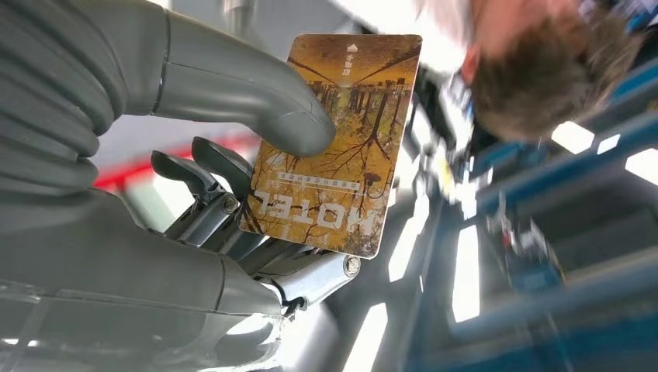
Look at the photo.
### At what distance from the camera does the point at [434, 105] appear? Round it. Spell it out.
One hundred eighty-eight centimetres

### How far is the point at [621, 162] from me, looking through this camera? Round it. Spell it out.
Three hundred fifteen centimetres

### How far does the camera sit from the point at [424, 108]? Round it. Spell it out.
One hundred eighty-eight centimetres

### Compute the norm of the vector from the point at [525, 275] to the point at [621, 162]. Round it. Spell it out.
One hundred ninety-nine centimetres

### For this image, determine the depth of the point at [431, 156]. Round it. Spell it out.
One hundred ninety-one centimetres

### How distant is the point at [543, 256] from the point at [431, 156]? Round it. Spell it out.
Ninety-nine centimetres

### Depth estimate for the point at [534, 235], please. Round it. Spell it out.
Two hundred four centimetres

